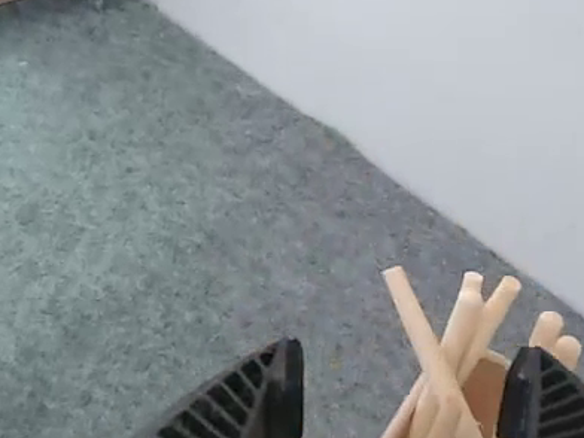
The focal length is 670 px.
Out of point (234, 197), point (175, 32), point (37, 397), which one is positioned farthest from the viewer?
point (175, 32)

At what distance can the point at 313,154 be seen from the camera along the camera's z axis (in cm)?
44.0

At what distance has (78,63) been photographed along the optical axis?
45.4 centimetres

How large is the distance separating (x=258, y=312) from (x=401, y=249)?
0.100 m

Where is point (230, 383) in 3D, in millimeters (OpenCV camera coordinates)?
(-10, 28, 114)

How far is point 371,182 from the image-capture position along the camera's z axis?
43.3 centimetres

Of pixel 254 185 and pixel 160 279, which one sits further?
pixel 254 185

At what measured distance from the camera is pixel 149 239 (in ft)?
1.225

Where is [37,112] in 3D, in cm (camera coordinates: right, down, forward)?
(-15.1, -6.3, 41.9)

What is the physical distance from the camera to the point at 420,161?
0.420 metres

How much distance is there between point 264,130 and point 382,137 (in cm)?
7.8

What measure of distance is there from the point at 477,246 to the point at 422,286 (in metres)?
0.055

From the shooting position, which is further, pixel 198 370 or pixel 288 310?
pixel 288 310

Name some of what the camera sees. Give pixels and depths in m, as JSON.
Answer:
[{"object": "pale wall", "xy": [531, 51], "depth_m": 0.335}]

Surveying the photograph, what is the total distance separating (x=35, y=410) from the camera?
0.304 metres

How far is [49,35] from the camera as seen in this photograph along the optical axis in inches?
18.36

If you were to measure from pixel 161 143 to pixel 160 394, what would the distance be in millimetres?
166

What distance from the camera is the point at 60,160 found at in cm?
39.8
